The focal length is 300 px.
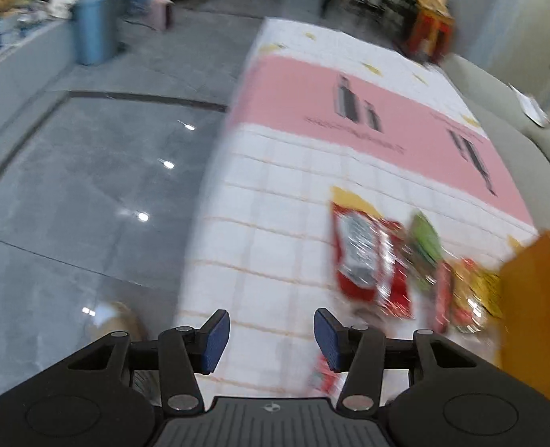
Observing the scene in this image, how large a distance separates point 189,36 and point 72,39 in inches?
28.08

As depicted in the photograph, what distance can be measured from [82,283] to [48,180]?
0.402m

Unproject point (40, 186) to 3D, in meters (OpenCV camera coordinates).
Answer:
(-0.717, -0.131, 0.707)

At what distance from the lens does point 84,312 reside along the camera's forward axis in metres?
0.545

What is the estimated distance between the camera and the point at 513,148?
2.119 ft

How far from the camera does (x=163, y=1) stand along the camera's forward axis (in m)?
1.361

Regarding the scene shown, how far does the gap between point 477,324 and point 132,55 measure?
1.718 metres

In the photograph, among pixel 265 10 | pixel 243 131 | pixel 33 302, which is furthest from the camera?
pixel 265 10

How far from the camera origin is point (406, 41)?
2.335 m

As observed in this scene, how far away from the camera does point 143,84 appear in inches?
43.30

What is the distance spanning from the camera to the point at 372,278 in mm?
251

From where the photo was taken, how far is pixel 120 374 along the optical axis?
65mm

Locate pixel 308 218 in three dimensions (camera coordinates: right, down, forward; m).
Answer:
(0.035, -0.005, 0.306)

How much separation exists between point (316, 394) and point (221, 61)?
1.511m

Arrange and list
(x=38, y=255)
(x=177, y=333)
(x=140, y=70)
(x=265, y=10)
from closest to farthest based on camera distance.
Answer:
(x=177, y=333) < (x=38, y=255) < (x=140, y=70) < (x=265, y=10)

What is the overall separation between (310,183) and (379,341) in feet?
0.867

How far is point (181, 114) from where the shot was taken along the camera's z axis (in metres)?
1.009

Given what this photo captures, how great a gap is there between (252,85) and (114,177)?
21.18 inches

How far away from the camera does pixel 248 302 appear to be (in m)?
0.241

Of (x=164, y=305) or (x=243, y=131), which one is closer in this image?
(x=243, y=131)

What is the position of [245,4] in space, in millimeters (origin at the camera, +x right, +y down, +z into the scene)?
(-271, -2069, 2251)

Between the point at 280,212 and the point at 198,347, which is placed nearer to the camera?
the point at 198,347

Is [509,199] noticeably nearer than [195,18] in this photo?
Yes
